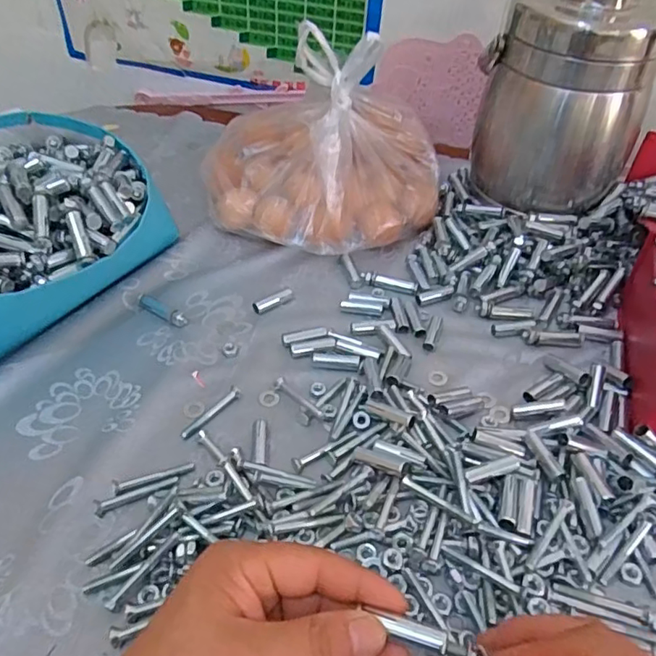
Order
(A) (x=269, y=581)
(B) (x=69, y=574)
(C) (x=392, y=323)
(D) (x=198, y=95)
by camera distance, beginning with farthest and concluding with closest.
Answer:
(D) (x=198, y=95) > (C) (x=392, y=323) > (B) (x=69, y=574) > (A) (x=269, y=581)

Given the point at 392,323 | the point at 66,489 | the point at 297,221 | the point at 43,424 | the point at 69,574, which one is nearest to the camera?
the point at 69,574

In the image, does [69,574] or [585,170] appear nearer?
[69,574]

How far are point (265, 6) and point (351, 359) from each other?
52.3 cm

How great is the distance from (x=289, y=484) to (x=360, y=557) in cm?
6.8

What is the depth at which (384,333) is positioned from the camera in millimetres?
496

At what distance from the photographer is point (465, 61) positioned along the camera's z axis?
717 mm

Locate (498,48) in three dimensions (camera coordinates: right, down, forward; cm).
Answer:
(16.8, -27.5, 56.0)

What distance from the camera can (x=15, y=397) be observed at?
1.456 feet

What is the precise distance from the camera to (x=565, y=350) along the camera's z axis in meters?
0.500

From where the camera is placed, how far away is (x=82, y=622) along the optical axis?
33.1 centimetres

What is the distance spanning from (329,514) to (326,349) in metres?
0.151

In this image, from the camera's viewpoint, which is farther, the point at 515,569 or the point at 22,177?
the point at 22,177

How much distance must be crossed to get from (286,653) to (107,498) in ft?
0.645

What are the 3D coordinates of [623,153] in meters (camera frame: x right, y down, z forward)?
(0.297, -0.176, 0.573)

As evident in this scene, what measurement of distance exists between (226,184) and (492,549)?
43.0cm

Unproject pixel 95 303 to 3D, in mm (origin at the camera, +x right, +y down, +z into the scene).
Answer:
(-212, -22, 518)

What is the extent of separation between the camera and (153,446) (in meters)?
0.415

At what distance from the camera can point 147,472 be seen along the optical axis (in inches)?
15.75

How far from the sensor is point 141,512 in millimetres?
380

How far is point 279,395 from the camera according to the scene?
45.8 centimetres

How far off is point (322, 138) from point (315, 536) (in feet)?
1.152
